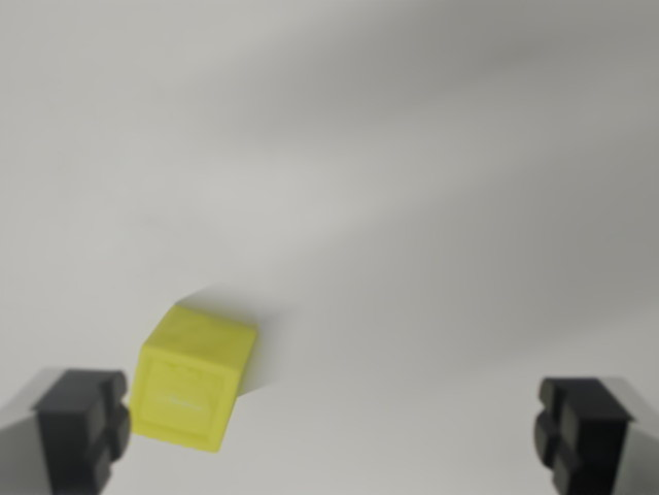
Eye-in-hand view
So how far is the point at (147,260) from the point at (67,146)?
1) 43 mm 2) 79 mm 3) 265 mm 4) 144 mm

2

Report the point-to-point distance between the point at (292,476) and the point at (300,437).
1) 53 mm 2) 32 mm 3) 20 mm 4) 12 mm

2

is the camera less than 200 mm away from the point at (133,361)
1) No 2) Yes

1

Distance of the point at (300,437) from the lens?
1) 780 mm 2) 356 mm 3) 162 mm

2

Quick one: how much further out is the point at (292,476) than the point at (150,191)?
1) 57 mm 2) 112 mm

1

